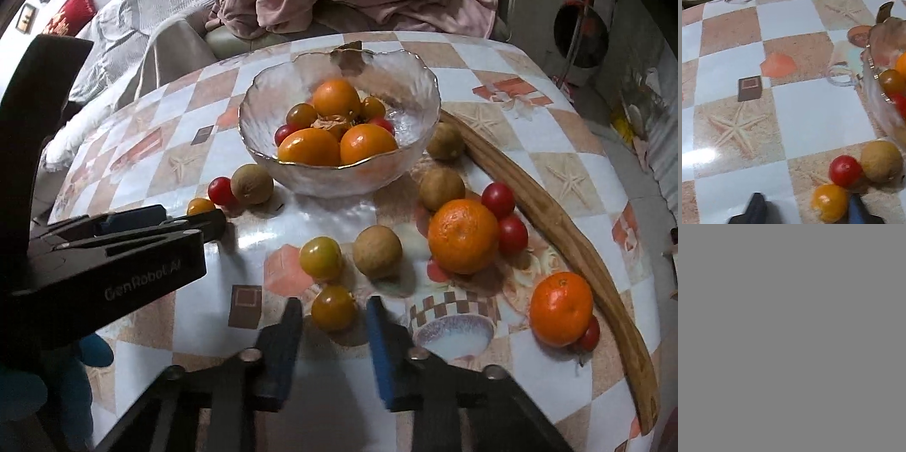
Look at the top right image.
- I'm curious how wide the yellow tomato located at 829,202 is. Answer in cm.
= 2.1
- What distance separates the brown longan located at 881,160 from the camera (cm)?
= 11.6
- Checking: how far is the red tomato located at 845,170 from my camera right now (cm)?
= 11.9
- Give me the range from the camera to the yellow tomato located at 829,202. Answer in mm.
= 110
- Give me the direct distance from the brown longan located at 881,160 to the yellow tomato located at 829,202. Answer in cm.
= 3.8
